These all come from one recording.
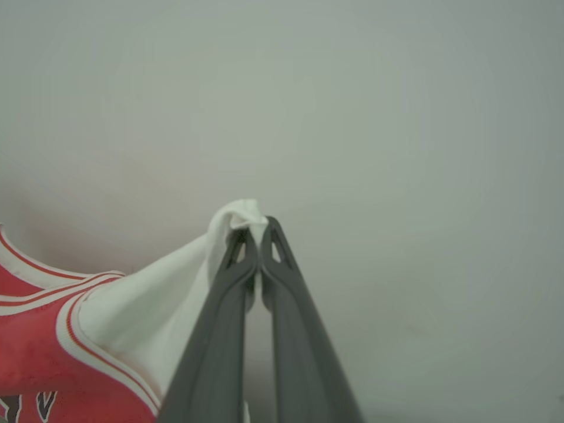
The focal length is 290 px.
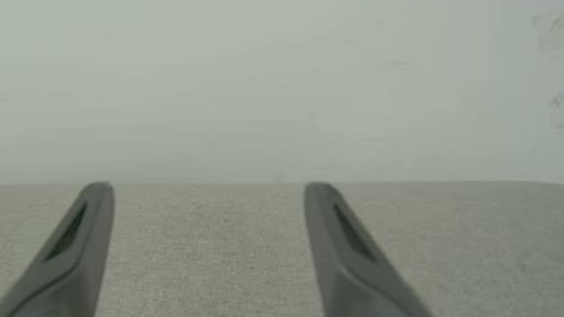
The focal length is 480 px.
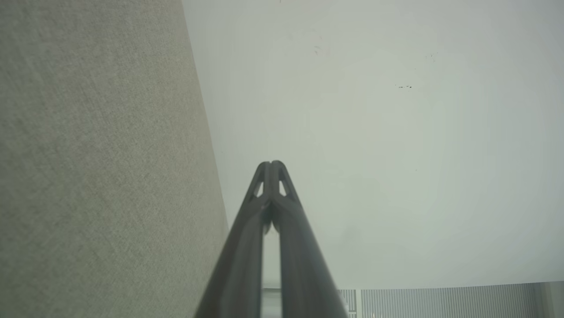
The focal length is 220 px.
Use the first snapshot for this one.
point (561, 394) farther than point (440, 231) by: 3.6 in.
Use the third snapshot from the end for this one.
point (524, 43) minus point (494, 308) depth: -4.1 in.
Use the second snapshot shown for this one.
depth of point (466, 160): 26.2 in.
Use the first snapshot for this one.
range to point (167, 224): 11.2 in.
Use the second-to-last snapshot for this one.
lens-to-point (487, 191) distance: 18.7 in.
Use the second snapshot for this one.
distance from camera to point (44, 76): 23.3 in.
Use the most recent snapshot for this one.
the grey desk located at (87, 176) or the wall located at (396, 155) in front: The grey desk.
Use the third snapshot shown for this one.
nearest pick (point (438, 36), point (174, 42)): Point (174, 42).
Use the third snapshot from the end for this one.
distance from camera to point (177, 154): 9.8 in.
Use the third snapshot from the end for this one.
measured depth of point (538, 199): 9.6 in.
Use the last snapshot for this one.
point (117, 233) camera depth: 7.1 in.
